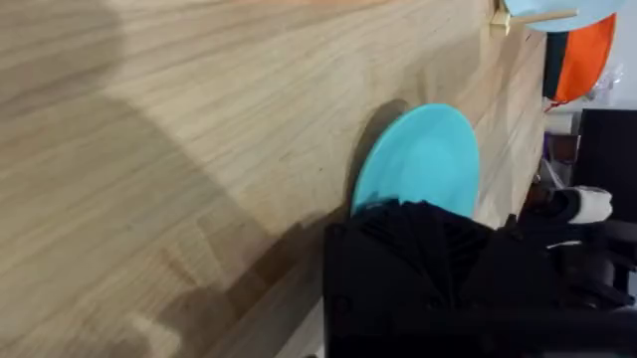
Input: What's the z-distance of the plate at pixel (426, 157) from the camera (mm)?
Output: 202 millimetres
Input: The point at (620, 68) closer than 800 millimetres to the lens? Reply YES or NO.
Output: NO
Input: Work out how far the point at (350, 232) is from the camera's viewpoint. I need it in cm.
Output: 16.1 centimetres
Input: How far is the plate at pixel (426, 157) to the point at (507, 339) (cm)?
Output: 11.5 centimetres
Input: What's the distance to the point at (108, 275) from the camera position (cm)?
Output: 9.6 centimetres
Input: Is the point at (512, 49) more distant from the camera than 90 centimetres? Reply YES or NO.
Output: NO
